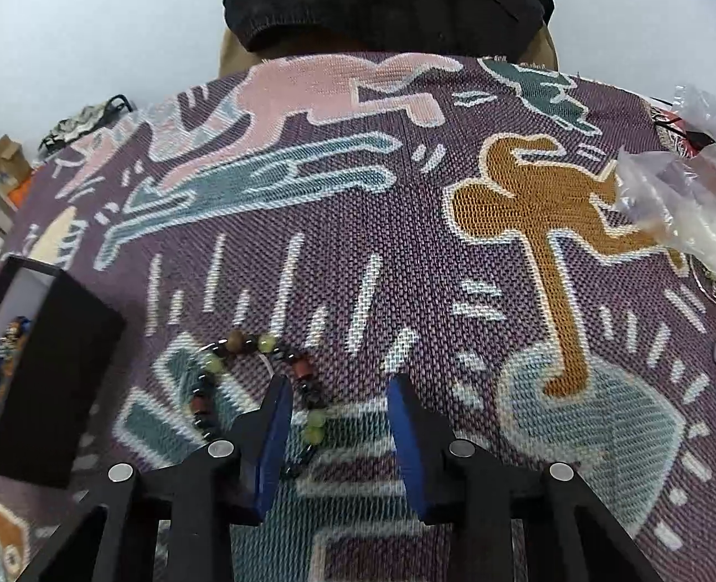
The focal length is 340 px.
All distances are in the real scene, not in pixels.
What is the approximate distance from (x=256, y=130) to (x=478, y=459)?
0.910 ft

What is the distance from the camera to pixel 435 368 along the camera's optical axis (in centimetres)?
14.0

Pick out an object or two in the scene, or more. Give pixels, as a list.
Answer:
- dark bead bracelet (255, 388)
- crumpled clear plastic bag (709, 183)
- box (39, 371)

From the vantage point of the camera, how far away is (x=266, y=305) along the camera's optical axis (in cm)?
16.5

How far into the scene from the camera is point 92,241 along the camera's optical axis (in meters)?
0.22

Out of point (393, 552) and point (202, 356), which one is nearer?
point (393, 552)

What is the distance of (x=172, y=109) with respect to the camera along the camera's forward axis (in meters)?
0.29

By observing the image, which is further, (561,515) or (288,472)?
(288,472)

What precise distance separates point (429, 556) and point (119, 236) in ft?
0.91

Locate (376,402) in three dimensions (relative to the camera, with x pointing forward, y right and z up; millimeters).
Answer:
(136, 8, -46)

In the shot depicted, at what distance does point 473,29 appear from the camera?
1.067 feet

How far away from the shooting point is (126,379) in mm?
151

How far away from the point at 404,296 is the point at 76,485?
21.1 cm

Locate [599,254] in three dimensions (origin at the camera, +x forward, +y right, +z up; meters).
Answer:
(0.159, 0.139, 0.022)

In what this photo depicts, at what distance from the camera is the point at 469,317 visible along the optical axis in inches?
5.92

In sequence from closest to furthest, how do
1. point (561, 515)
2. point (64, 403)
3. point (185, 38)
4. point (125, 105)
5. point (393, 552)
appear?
1. point (561, 515)
2. point (393, 552)
3. point (64, 403)
4. point (185, 38)
5. point (125, 105)

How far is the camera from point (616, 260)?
15.6 cm

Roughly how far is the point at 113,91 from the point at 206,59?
0.55 meters
